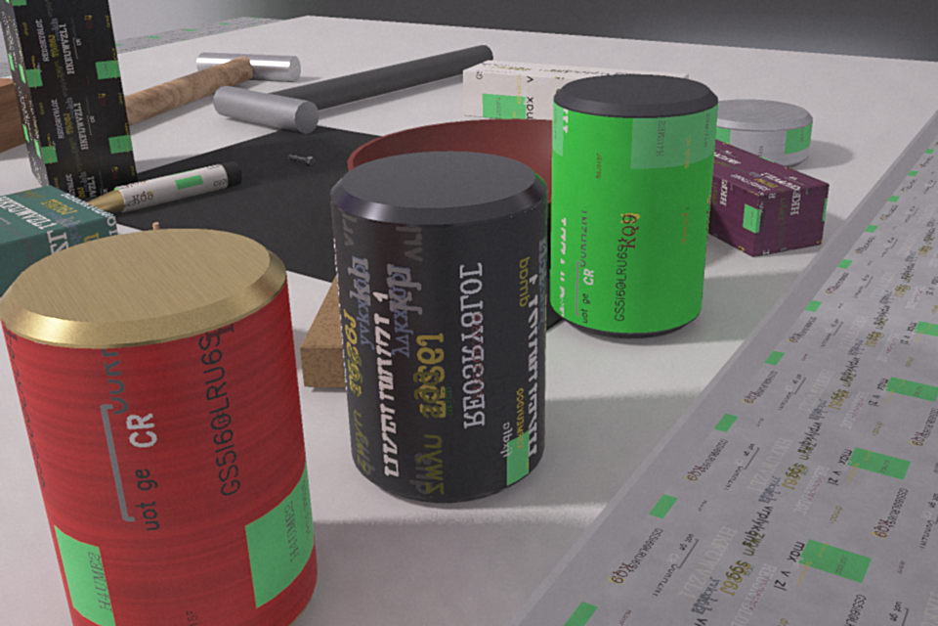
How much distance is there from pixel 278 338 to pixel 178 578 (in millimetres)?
69

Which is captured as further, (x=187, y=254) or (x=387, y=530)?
(x=387, y=530)

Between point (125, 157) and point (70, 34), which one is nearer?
point (70, 34)

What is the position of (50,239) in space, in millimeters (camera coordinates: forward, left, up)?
(544, 229, 40)

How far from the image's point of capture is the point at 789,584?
1.354 metres

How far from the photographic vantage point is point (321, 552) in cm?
33.1

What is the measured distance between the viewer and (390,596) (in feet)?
1.017

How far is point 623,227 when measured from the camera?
441 millimetres

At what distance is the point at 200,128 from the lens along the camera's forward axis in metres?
0.870

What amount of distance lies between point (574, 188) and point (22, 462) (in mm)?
255

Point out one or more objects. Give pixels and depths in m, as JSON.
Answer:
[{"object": "marker", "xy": [170, 188], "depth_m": 0.664}, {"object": "can", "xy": [443, 321], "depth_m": 0.320}]

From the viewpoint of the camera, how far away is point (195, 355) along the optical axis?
9.53 inches

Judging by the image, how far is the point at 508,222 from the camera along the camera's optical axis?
0.315 metres

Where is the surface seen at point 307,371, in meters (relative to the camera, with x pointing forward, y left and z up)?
(0.426, 0.069, -0.025)

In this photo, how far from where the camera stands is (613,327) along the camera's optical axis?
0.462 metres

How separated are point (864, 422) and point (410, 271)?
5.246ft

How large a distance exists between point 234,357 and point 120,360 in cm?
2.7

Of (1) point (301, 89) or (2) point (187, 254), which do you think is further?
(1) point (301, 89)
